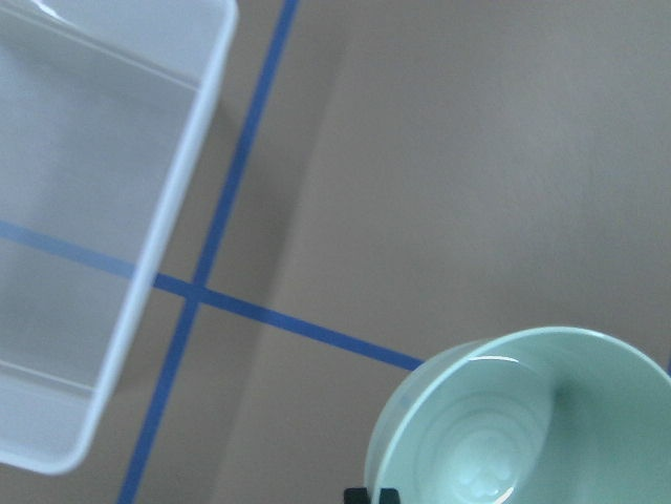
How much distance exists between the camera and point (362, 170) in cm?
36.9

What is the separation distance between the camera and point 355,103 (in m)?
0.373

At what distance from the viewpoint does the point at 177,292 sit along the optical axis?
1.077 feet

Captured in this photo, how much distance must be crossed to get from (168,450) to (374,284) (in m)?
0.180

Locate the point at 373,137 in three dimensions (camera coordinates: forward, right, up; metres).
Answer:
(0.374, 0.029, 0.090)

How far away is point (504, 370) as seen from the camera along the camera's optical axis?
21.1cm

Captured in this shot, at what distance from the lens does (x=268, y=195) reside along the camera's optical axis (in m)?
0.350

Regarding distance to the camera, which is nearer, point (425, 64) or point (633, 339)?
point (425, 64)

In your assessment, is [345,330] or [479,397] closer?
[479,397]

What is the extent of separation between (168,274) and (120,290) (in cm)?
3.2

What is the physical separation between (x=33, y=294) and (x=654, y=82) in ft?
1.769

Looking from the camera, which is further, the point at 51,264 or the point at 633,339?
the point at 633,339

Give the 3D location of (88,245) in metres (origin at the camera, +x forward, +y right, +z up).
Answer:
(0.317, -0.161, 0.006)

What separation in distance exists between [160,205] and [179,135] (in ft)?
0.165

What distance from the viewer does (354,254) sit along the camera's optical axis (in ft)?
1.187

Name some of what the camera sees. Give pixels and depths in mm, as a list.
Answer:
- pale grey-green bowl (545, 421): 217 mm
- frosted white box (94, 189): 321 mm

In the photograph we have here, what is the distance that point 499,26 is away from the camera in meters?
0.412

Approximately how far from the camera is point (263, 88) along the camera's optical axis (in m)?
0.355
